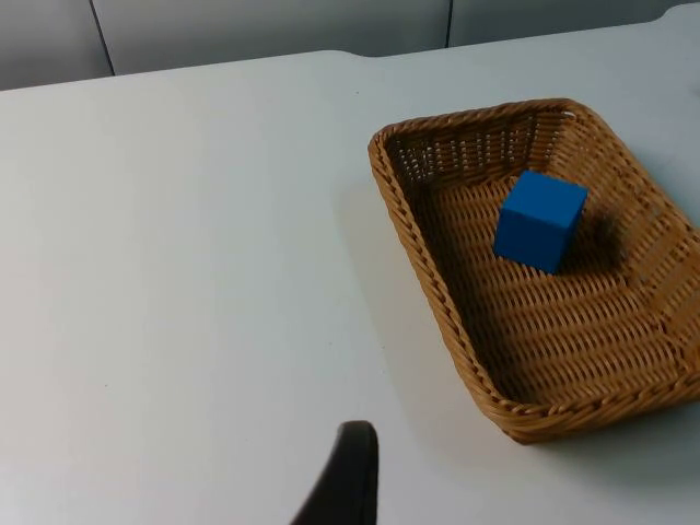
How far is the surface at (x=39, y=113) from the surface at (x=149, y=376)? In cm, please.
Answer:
38.4
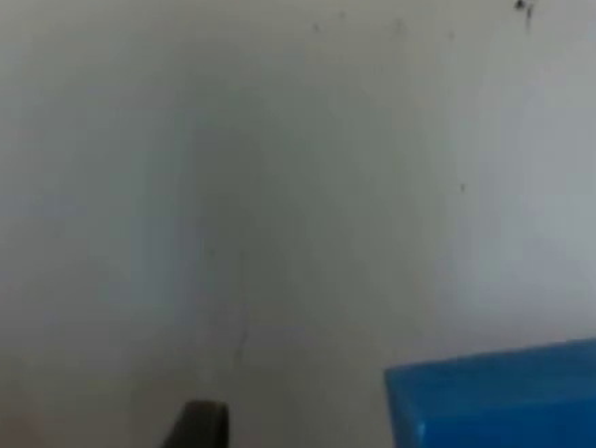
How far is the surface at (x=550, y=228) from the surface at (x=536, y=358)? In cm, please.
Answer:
3.0
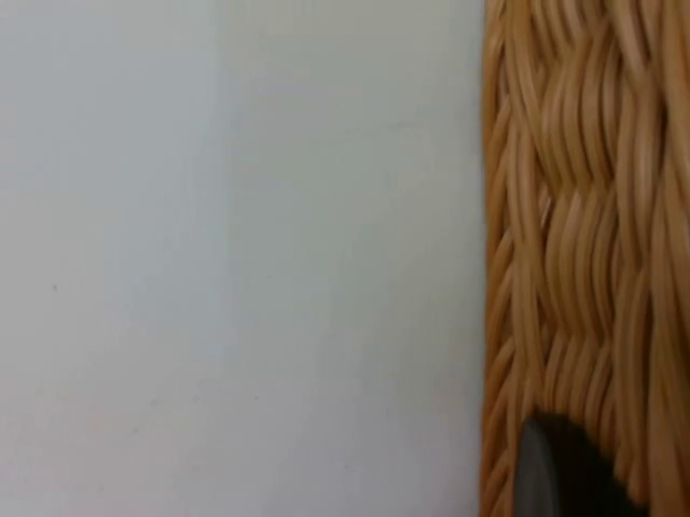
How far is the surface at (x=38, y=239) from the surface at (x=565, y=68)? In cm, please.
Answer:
10.3
